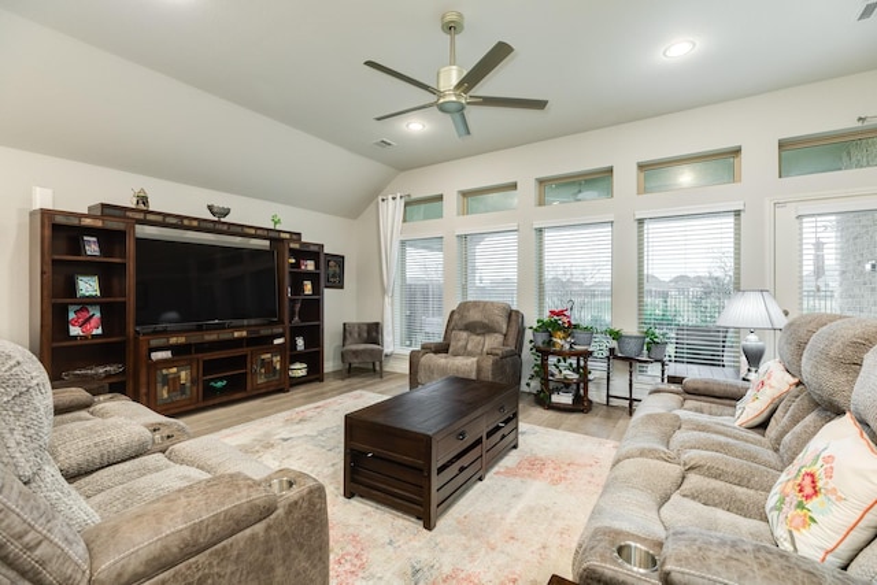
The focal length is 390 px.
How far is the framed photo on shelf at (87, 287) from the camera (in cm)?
339.6
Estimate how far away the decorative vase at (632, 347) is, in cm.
377.7
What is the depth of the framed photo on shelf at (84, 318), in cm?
341.8
